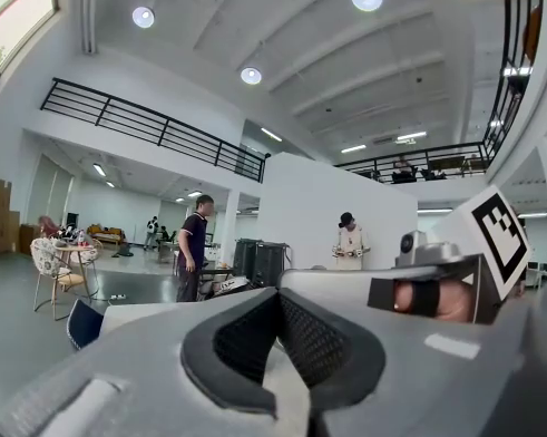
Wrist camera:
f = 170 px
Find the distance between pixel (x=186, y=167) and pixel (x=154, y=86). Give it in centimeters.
About 235.5 cm, straight-line.

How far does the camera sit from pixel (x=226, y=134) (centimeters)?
Approximately 449.0 cm.

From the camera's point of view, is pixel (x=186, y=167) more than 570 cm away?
no

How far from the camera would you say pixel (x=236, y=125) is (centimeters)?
About 468.8 cm from the camera.

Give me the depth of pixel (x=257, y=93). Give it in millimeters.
4882 mm or so.

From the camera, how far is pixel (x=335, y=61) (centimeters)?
Close to 353.3 cm.

